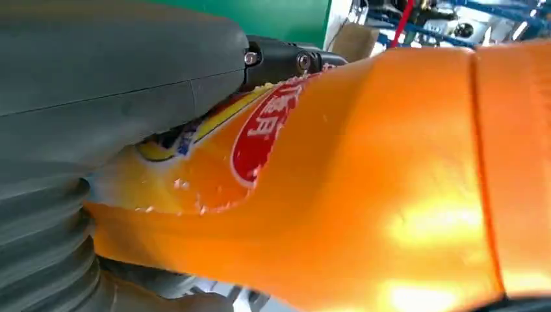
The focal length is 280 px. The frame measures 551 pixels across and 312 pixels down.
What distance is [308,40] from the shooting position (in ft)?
2.459
